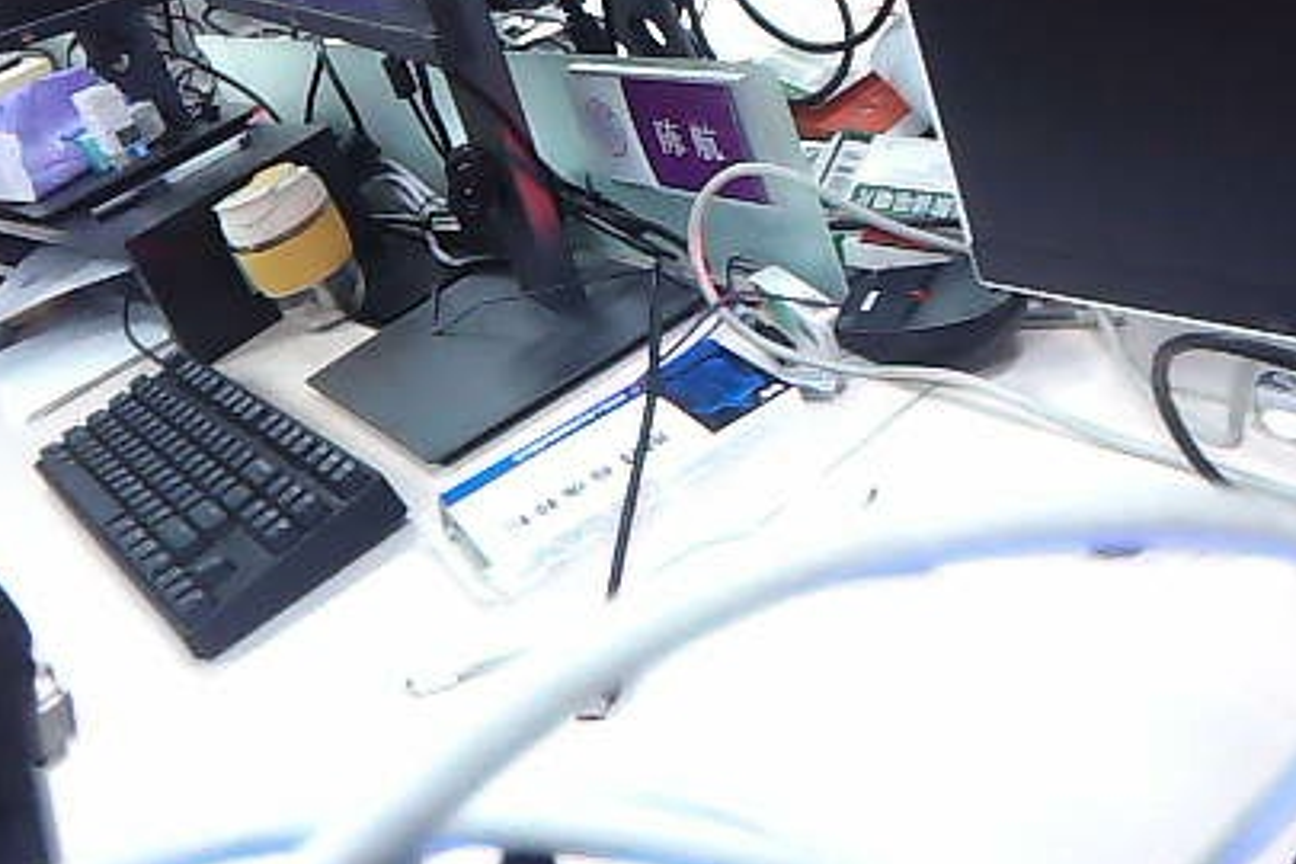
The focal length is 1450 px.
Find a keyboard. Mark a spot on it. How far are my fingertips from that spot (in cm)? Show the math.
Where the fingertips would meet: pixel (468, 821), depth: about 9.6 cm
Keyboard: pixel (225, 507), depth: about 85.1 cm
Forward = object depth - fingertip depth = 85.1 - 9.6 = 75.5 cm
Right of the fingertips: about -21.2 cm
Down from the fingertips: about 11.0 cm
Straight-line distance = sqrt(forward^2 + right^2 + down^2) = sqrt(75.5^2 + (-21.2)^2 + 11.0^2) = 79.2 cm
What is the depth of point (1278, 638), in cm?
53.2
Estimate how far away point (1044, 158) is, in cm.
42.4
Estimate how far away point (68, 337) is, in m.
1.323
